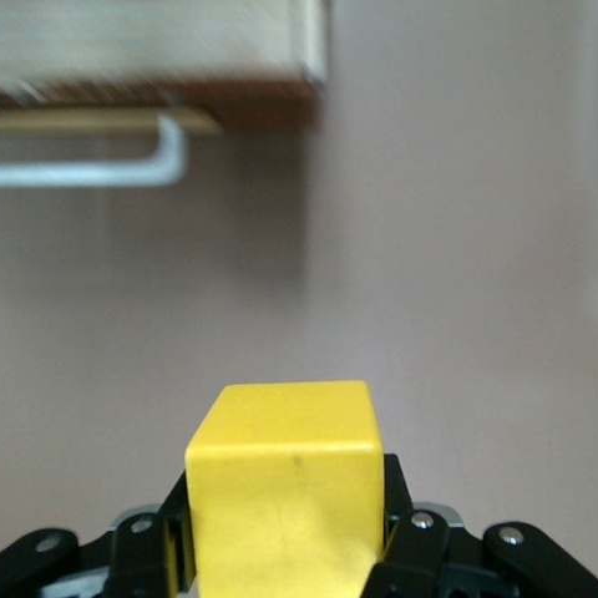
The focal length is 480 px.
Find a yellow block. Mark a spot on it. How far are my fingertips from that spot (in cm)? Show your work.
Where the fingertips would meet: at (295, 476), depth ~ 16.4 cm
Yellow block: at (283, 457), depth ~ 11.9 cm
Ahead = object depth - fingertip depth = 11.9 - 16.4 = -4.5 cm
Right of the fingertips ~ 0.0 cm
Down from the fingertips ~ -2.1 cm
Total distance = sqrt(ahead**2 + right**2 + down**2) = sqrt((-4.5)**2 + 0.0**2 + (-2.1)**2) = 5.0 cm
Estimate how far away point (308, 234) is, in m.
0.415
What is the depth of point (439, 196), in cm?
41.7
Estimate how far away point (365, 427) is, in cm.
12.8
